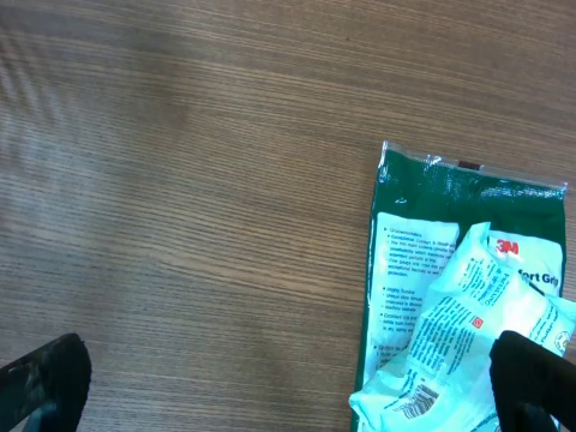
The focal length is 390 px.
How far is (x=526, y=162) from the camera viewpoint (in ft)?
0.88

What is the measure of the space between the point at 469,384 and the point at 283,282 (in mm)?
110

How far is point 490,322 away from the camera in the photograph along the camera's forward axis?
0.20 metres

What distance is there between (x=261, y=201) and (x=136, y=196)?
0.242 feet

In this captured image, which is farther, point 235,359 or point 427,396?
point 235,359

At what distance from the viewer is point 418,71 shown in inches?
10.56

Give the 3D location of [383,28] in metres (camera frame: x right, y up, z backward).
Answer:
(0.067, 0.131, -0.270)

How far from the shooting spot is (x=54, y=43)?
0.24 metres

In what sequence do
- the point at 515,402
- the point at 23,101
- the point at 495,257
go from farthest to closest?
the point at 23,101
the point at 495,257
the point at 515,402

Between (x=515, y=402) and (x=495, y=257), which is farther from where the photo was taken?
(x=495, y=257)

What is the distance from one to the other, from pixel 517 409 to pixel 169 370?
18.5 cm

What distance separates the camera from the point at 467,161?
26.2cm

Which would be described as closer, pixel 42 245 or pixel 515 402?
pixel 515 402

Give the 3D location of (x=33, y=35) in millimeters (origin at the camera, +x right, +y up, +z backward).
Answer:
(-156, 111, -239)

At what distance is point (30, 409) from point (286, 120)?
0.677 ft

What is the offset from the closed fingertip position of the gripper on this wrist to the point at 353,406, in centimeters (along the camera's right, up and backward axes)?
(3.3, -6.3, -10.2)

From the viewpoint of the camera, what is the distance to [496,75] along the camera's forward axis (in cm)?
27.6

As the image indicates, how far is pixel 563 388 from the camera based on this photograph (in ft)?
0.23

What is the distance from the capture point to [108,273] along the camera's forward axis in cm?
22.2

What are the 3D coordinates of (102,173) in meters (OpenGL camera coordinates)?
(-0.109, 0.025, -0.231)

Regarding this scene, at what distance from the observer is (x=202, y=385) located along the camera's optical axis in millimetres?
220

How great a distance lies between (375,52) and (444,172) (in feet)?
0.31

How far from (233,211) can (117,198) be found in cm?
6.8

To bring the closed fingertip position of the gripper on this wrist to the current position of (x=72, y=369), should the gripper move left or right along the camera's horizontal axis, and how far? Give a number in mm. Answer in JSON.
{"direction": "left", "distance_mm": 50}

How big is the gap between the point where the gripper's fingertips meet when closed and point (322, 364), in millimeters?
146

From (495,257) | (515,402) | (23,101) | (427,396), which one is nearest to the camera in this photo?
(515,402)

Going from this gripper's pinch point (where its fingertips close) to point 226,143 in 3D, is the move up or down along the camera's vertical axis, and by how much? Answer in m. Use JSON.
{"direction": "up", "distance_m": 0.079}
